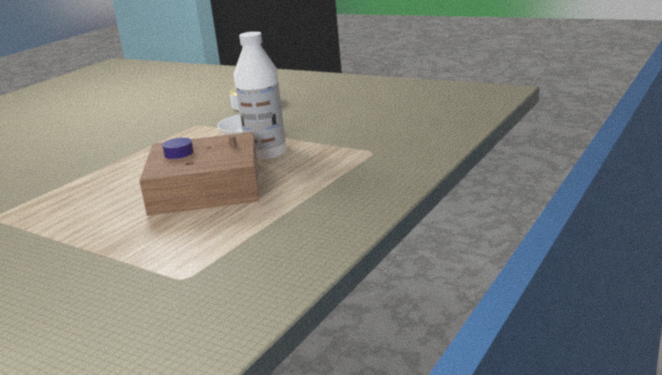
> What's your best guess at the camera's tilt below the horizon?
About 24°
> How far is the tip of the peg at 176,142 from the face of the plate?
About 1.6 centimetres
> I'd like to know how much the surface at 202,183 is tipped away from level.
About 90°
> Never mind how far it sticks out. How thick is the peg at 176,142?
About 4.0 centimetres
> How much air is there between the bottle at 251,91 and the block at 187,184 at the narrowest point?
About 1.6 centimetres
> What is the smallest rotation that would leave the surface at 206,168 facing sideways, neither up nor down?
About 89°
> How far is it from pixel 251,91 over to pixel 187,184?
About 18.9 centimetres
